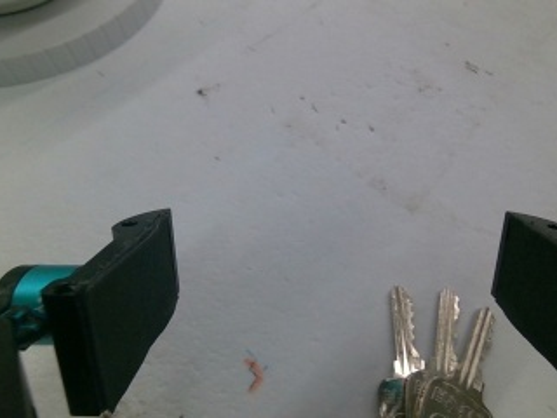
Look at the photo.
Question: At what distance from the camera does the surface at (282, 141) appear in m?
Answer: 0.180 meters.

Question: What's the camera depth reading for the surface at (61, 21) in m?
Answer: 0.207 meters.

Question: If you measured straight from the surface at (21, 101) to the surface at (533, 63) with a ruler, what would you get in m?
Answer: 0.274 meters.

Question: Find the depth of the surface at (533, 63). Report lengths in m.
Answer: 0.201 meters.

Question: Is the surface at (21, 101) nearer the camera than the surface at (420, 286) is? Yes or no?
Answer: No.

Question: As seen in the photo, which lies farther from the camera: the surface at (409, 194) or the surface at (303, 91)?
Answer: The surface at (303, 91).

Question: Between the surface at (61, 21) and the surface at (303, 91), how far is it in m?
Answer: 0.136 meters.

